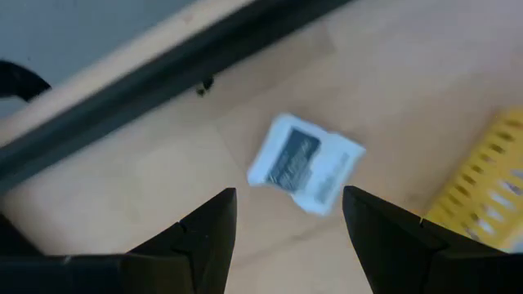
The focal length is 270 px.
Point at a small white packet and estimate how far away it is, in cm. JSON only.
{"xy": [304, 163], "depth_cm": 15.1}
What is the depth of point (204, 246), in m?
0.066
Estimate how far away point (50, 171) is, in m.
0.153
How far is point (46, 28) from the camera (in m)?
0.126
